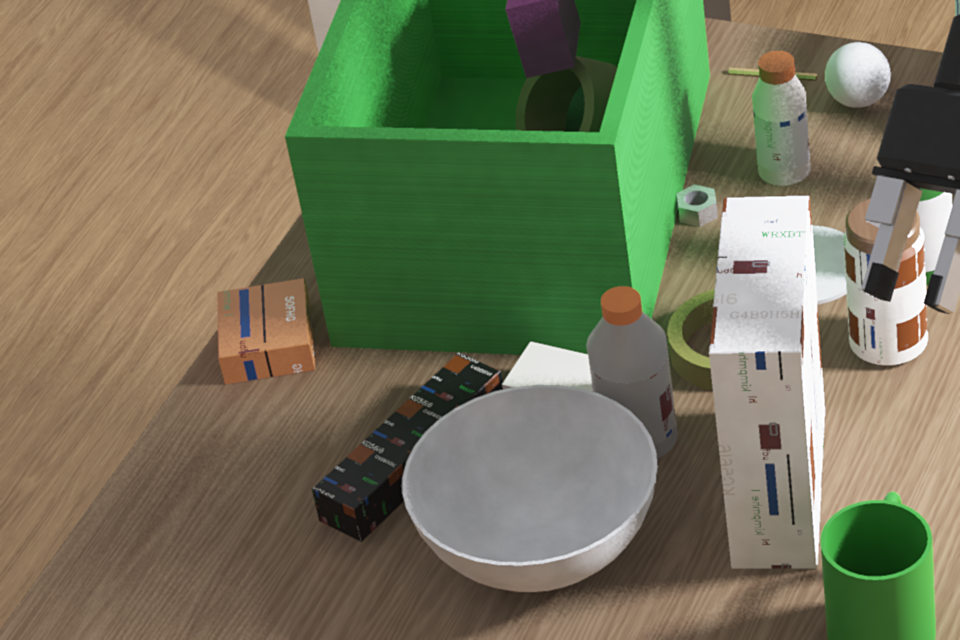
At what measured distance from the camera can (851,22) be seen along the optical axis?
392.4 cm

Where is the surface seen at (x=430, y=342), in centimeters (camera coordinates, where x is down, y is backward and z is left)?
(1.8, -229.7, 4.0)

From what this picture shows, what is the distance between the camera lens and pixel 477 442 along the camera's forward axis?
7.056 ft

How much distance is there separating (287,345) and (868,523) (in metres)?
0.538

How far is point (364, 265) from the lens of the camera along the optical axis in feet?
7.397

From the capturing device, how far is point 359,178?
219.4 centimetres

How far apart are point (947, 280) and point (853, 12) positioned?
211.3 cm

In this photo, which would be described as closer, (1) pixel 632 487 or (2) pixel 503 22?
(1) pixel 632 487

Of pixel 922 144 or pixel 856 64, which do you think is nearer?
pixel 922 144

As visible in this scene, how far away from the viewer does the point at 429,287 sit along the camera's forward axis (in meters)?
2.256

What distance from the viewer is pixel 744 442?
1.989 metres

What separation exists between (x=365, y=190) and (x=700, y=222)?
326 mm

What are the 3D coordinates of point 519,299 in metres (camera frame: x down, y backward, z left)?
(-0.016, -2.245, -0.031)

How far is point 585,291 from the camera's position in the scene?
222.4 cm

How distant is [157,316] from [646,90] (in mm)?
1518

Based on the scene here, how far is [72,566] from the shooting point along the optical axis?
2.170 meters

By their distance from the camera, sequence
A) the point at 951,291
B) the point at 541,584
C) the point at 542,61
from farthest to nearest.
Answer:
1. the point at 542,61
2. the point at 541,584
3. the point at 951,291
